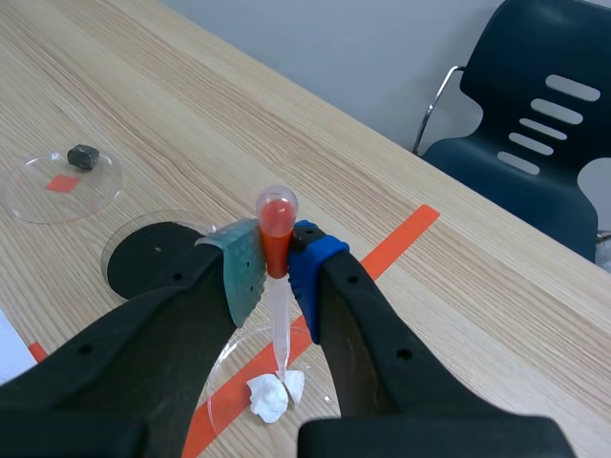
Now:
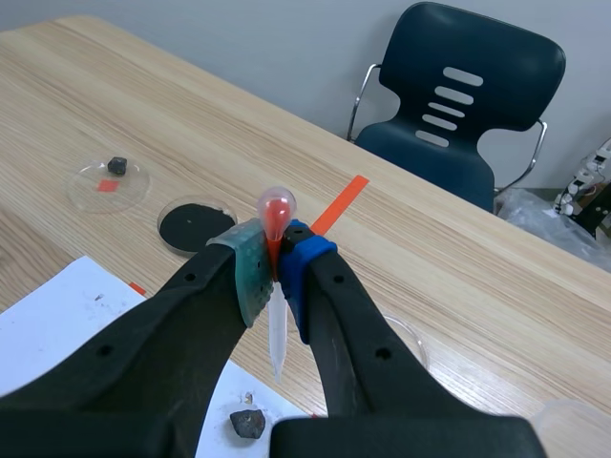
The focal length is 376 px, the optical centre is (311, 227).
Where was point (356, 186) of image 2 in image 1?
[420, 221]
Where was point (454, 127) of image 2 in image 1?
[550, 151]
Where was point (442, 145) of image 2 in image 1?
[531, 172]
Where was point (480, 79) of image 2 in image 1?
[596, 93]
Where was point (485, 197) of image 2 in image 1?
[582, 243]
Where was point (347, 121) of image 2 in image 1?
[414, 133]
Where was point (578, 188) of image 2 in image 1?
out of view
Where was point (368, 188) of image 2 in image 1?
[435, 225]
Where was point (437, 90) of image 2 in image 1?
[534, 103]
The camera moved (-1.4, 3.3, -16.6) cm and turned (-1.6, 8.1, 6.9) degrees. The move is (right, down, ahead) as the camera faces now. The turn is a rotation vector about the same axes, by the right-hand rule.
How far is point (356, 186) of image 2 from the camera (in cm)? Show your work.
Same point in image 1: (420, 221)
Lens distortion: small
Without the rotation = (420, 221) rotated by (1.6, -8.1, -6.9) degrees = (362, 201)
Disparity in y = 201 - 186 = 15 px
Pixels from centre = 201 - 227 = -26 px
Depth = (focal length × move down - pixels from centre × move ahead) / disparity = (376 × 3.3 - (-26) × (-16.6)) / 15 = (1240.8 - 431.6) / 15 = 809.2 / 15 = 53.9 cm
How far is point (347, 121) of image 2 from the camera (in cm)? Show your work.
Same point in image 1: (414, 133)
Lens distortion: small
Without the rotation = (414, 133) rotated by (1.6, -8.1, -6.9) degrees = (347, 116)
Disparity in y = 116 - 121 = -5 px, too small to triangulate
Depth by eye ≈ 129.3 cm
